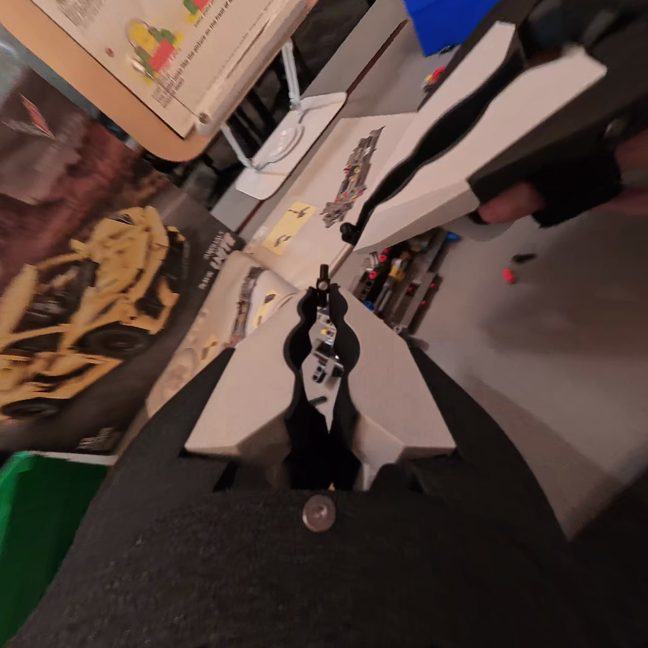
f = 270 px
Tell me how far it is between the surface at (606, 360) and the surface at (209, 254). Tell me briefly. Answer: Around 43.3 centimeters, point to point.
Judge whether the surface at (311, 272) lies more than 20 centimeters away from the camera. Answer yes or no. Answer: yes
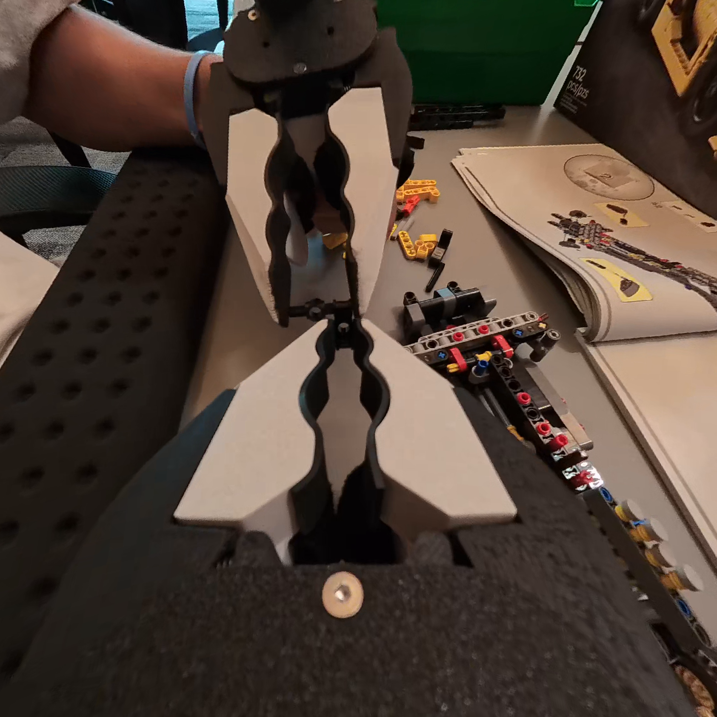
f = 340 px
Tell me how far it is between the surface at (377, 549) and the surface at (342, 10). Tell me briefly. Answer: Around 24.7 centimeters, point to point.
Judge whether the surface at (377, 549) lies more than 12 centimeters away from the camera. Answer yes or no. Answer: yes
